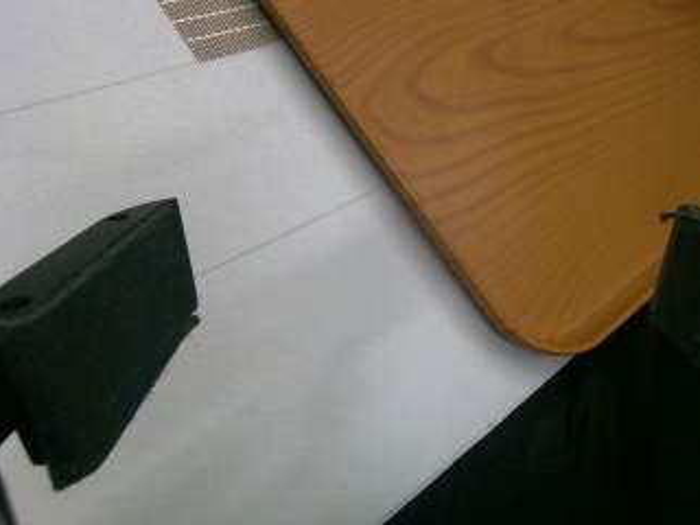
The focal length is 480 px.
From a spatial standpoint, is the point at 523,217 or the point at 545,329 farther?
the point at 523,217

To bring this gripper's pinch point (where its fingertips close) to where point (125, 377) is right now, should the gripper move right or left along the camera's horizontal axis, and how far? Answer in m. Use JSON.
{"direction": "left", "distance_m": 0.048}

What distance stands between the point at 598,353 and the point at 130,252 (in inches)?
10.93

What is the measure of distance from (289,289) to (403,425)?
0.066m

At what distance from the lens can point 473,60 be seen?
0.825 feet

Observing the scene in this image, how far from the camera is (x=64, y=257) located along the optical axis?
0.230ft

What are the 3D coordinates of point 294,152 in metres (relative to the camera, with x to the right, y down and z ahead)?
(-0.024, -0.048, 0.210)

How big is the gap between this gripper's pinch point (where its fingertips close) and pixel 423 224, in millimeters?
97

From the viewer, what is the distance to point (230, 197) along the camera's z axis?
0.639 ft

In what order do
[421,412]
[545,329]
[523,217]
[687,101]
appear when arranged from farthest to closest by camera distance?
[687,101]
[523,217]
[545,329]
[421,412]

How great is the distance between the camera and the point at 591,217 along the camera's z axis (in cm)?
22.5

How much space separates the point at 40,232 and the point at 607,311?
22.5 centimetres

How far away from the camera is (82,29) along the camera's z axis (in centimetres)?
21.3

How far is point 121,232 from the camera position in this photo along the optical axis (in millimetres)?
75

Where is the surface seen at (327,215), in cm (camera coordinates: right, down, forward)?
(-0.9, -2.0, 20.1)

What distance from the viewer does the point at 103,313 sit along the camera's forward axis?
2.70 inches

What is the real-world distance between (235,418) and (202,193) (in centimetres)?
8.7

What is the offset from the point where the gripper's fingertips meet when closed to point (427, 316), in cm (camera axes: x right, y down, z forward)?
(1.8, 2.6, 8.4)

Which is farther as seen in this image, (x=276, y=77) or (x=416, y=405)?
(x=276, y=77)

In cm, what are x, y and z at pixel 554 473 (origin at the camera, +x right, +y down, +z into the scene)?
(11.0, 11.3, 24.4)

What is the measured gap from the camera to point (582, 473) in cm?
24.4

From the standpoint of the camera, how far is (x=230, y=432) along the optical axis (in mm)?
160

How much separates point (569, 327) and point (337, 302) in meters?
0.101

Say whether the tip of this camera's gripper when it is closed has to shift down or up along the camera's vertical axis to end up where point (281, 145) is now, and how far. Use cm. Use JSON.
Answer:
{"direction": "up", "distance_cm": 4.6}

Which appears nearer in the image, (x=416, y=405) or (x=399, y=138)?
(x=416, y=405)

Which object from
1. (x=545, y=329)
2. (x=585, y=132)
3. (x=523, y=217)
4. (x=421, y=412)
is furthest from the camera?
(x=585, y=132)

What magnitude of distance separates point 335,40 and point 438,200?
0.098 meters
